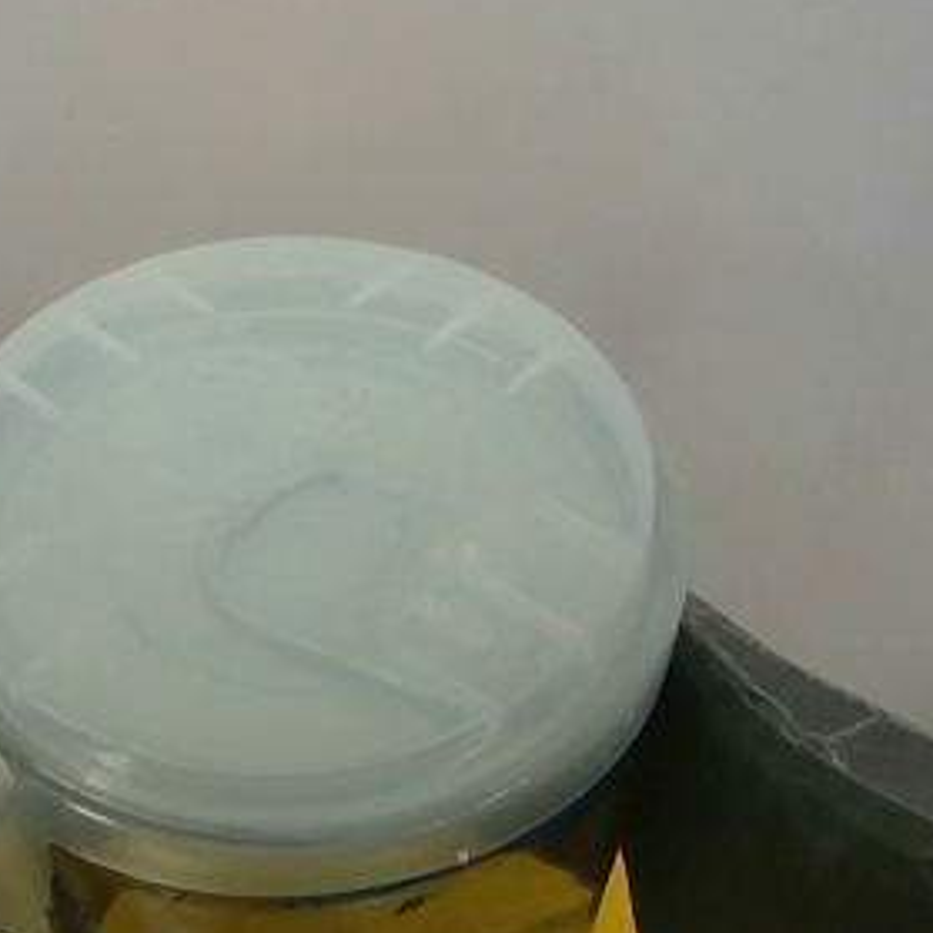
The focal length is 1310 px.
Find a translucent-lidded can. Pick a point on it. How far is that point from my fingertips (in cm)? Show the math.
Where the fingertips would meet: pixel (304, 593), depth ≈ 14.9 cm
Translucent-lidded can: pixel (295, 533), depth ≈ 10.6 cm
Forward = object depth − fingertip depth = 10.6 − 14.9 = -4.3 cm
Right of the fingertips ≈ 0.0 cm
Down from the fingertips ≈ -1.0 cm
Distance = √(forward² + right² + down²) = √((-4.3)² + 0.0² + (-1.0)²) = 4.4 cm
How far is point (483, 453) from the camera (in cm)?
11.1
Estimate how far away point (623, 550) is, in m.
0.106
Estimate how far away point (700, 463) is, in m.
0.376
